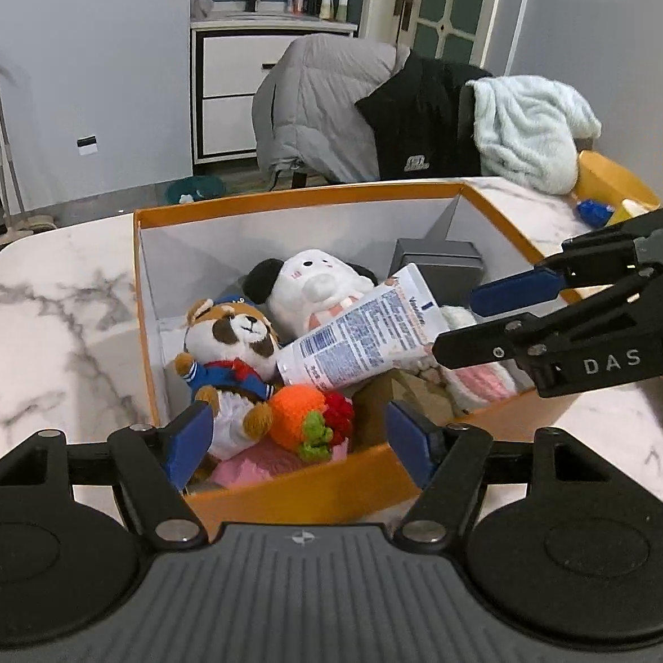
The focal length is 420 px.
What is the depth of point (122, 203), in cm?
176.5
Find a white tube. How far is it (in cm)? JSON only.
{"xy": [397, 321], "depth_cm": 26.4}
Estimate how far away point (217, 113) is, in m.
1.780
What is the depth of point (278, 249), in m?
0.349
